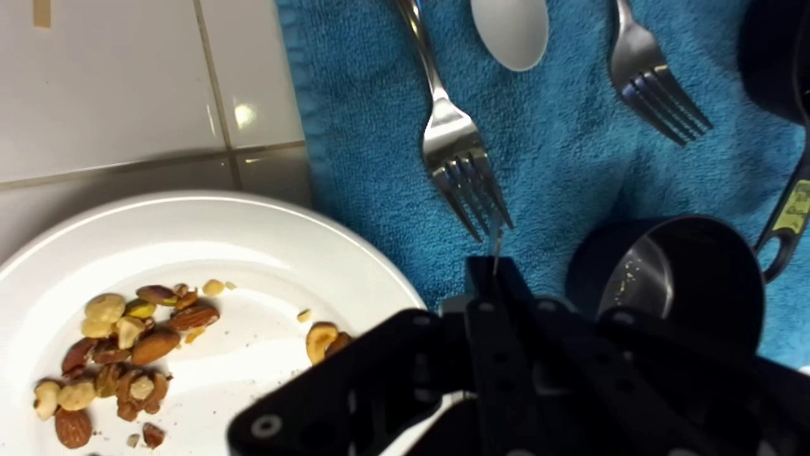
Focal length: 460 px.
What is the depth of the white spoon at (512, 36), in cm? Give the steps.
Physical size: about 3.2 cm
Edges: (479, 36), (548, 36)
Size in pixels = 548 - 479 = 69 px
Distance = focal length * physical size / size in pixels = 460 * 3.2 / 69 = 21.3 cm
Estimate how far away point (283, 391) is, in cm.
9.5
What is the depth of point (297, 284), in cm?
20.6
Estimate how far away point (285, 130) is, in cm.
20.8
